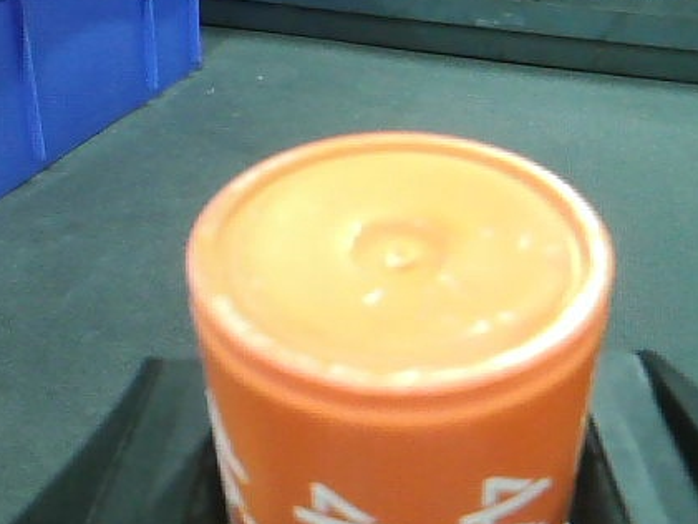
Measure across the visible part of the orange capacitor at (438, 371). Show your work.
Real size ≈ 3.8 cm
Opposite edges: (204, 371), (594, 371)
Size in pixels = 594 - 204 = 390 px
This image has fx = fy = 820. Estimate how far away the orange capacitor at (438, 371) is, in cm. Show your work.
Distance from the camera = focal length × real size / size in pixels = 820 × 3.8 / 390 = 8.0 cm
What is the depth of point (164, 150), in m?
0.751
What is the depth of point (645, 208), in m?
0.690
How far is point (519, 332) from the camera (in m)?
0.075
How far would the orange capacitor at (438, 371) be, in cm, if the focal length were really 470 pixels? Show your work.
Distance from the camera = focal length × real size / size in pixels = 470 × 3.8 / 390 = 4.6 cm
